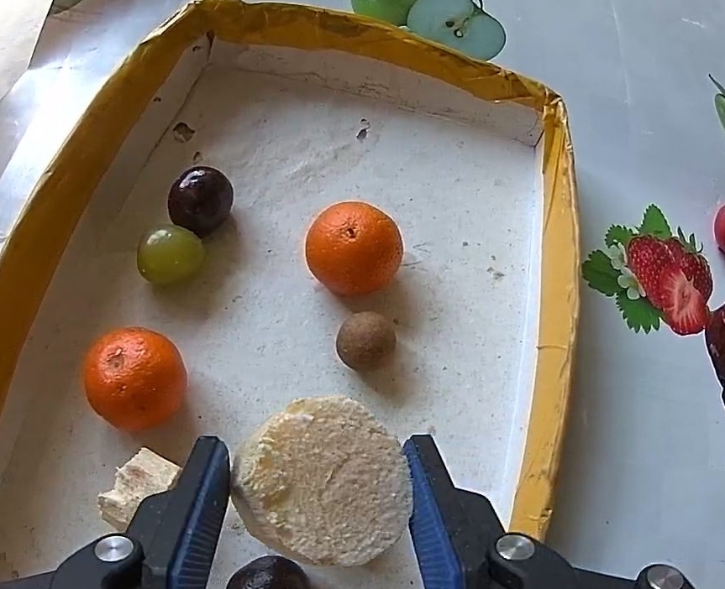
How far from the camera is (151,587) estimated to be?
66 mm

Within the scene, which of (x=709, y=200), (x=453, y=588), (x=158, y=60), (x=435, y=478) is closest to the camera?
(x=453, y=588)

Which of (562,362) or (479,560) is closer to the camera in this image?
(479,560)

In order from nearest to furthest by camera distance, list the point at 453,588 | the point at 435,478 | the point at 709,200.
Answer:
the point at 453,588 < the point at 435,478 < the point at 709,200

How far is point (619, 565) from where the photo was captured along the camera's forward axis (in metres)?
0.17

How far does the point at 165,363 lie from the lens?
15.6 cm

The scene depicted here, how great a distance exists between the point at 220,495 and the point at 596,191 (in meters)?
0.23

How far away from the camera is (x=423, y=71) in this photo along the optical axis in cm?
23.3

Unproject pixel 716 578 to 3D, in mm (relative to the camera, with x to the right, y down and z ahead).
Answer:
(162, 122, 163)

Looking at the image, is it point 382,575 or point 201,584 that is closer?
point 201,584

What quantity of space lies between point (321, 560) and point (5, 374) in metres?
0.13

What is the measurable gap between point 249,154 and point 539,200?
0.14 meters

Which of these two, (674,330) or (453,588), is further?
(674,330)

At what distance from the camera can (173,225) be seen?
0.612 feet

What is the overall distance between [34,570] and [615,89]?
0.38 metres

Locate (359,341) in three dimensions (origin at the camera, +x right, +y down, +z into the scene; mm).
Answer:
(-1, 16, 174)

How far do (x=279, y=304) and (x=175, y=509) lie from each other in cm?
12.1

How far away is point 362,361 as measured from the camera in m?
0.18

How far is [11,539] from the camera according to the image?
0.14 meters

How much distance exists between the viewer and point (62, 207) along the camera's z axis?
16.8 cm

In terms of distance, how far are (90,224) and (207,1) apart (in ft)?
0.39

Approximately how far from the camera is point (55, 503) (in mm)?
152

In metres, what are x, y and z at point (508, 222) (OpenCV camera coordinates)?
(0.067, -0.033, 0.227)
